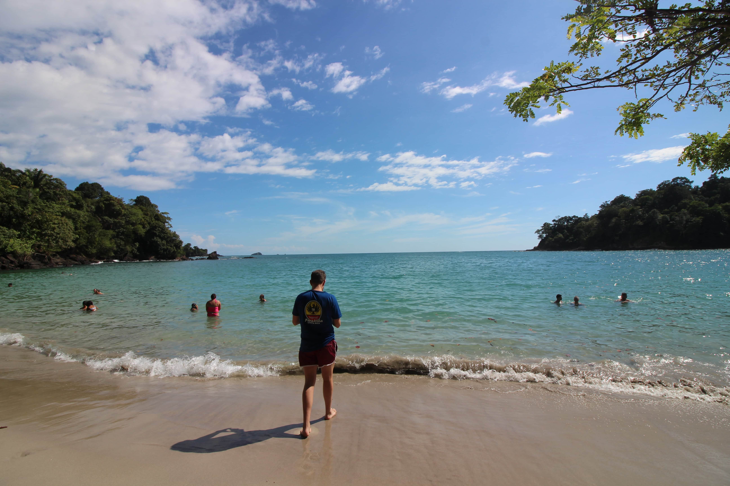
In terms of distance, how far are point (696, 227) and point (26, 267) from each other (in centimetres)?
12413

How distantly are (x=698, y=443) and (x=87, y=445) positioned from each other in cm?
766

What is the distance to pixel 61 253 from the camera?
1945 inches

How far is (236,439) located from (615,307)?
1573cm

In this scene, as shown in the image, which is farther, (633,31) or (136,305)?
(136,305)

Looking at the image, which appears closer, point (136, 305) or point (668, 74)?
point (668, 74)

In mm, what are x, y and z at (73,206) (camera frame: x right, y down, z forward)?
(-53939, -6828, 55188)

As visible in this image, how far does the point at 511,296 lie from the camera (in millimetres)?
16016

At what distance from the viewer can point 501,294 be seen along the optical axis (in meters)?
16.6

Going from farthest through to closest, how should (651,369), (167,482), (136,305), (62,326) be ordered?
(136,305) → (62,326) → (651,369) → (167,482)

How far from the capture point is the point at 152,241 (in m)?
72.6

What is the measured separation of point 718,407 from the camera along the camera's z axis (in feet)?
15.5

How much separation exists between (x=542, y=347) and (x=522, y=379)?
8.65ft

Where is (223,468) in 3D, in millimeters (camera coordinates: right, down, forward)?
(-1530, 2440, 3223)

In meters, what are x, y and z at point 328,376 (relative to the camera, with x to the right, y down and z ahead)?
(-0.51, 1.87, 4.19)

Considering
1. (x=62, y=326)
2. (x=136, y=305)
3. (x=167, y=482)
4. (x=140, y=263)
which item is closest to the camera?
(x=167, y=482)

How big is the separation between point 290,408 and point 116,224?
81837 mm

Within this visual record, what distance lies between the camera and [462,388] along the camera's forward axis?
5613mm

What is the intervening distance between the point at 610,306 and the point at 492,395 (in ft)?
39.6

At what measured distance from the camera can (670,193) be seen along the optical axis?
77.3 m

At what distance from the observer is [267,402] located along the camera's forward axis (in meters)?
4.98

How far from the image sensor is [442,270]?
3628cm

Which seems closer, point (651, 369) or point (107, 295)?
point (651, 369)
